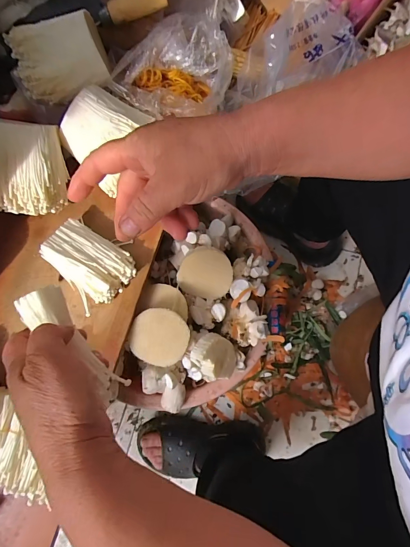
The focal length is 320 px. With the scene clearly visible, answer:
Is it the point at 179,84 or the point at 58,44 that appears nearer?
the point at 58,44

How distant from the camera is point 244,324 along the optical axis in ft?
1.693

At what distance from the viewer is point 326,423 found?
0.669 meters

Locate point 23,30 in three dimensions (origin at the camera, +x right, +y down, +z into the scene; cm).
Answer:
(-22.9, -30.8, 40.5)

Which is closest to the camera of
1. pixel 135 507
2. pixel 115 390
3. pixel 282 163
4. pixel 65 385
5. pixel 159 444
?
pixel 135 507

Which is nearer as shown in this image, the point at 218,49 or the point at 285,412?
the point at 218,49

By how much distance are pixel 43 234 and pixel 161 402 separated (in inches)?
12.25

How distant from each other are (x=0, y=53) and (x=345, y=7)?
61.4cm

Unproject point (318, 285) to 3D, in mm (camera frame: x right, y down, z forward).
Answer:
(253, 26, 712)

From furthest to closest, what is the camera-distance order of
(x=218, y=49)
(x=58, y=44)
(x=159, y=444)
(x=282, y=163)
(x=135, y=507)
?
(x=159, y=444) → (x=218, y=49) → (x=58, y=44) → (x=282, y=163) → (x=135, y=507)

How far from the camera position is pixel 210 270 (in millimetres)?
489

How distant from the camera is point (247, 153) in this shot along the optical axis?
0.746ft

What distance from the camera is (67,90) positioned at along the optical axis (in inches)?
17.16

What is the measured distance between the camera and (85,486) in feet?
0.629

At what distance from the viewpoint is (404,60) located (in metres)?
0.230

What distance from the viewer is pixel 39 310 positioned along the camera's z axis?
265mm

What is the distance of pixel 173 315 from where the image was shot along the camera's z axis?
0.458 meters

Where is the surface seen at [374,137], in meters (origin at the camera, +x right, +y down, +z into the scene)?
(0.130, -0.104, 0.244)

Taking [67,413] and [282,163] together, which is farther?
[282,163]

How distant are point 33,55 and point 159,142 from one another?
0.326 meters

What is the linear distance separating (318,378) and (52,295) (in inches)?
23.26

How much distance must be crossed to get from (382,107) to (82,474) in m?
0.318

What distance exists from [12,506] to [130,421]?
28.1cm
